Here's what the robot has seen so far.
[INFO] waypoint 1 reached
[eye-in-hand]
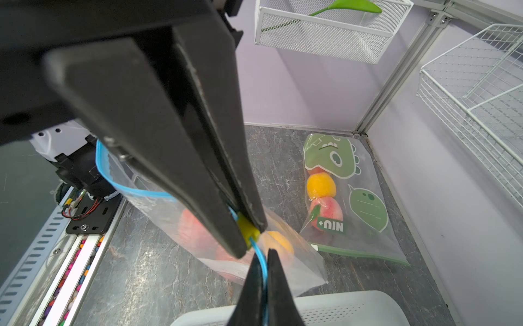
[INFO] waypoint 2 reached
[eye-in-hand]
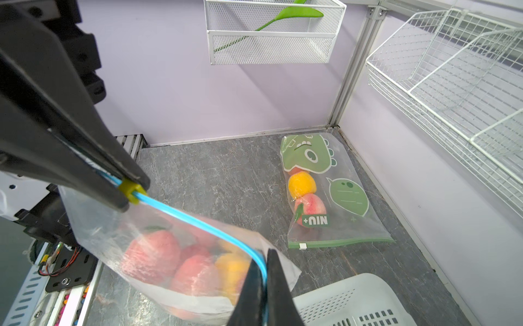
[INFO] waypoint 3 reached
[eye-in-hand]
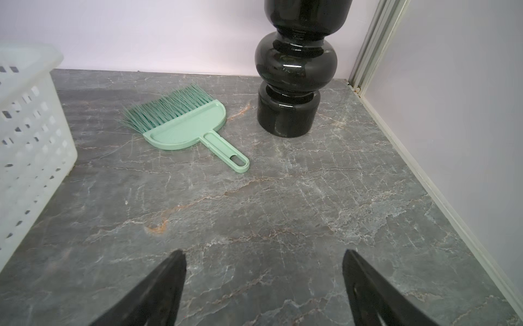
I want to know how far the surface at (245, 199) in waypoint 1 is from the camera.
The surface at (245, 199) in waypoint 1 has a depth from the camera of 78 millimetres.
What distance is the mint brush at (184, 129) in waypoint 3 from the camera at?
The distance between the lens and the mint brush at (184, 129) in waypoint 3 is 258 millimetres.
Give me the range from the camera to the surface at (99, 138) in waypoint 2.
The distance between the lens and the surface at (99, 138) in waypoint 2 is 93 millimetres.
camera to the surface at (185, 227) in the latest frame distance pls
From the lens, the surface at (185, 227) in the latest frame is about 176 millimetres away.
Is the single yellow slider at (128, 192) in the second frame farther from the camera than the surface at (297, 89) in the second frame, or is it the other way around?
Between the single yellow slider at (128, 192) in the second frame and the surface at (297, 89) in the second frame, the more distant from the lens is the surface at (297, 89) in the second frame.
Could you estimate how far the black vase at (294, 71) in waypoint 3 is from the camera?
The camera sees the black vase at (294, 71) in waypoint 3 at a depth of 206 millimetres.
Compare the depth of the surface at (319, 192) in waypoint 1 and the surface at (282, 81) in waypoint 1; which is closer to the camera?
Comparing the surface at (319, 192) in waypoint 1 with the surface at (282, 81) in waypoint 1, the nearer to the camera is the surface at (319, 192) in waypoint 1.
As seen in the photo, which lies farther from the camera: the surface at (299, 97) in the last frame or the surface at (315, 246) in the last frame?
Comparing how far the surface at (299, 97) in the last frame and the surface at (315, 246) in the last frame are from the camera, the farther is the surface at (299, 97) in the last frame.
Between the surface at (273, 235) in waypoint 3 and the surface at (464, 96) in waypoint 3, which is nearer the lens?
Of the surface at (464, 96) in waypoint 3 and the surface at (273, 235) in waypoint 3, the shallower in depth is the surface at (273, 235) in waypoint 3.
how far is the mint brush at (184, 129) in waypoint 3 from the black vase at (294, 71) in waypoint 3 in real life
The mint brush at (184, 129) in waypoint 3 lies at a distance from the black vase at (294, 71) in waypoint 3 of about 164 millimetres.
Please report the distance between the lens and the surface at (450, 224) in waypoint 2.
The z-distance from the camera to the surface at (450, 224) in waypoint 2 is 403 millimetres.
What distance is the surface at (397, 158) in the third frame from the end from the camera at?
The camera's distance to the surface at (397, 158) in the third frame from the end comes out to 572 millimetres.
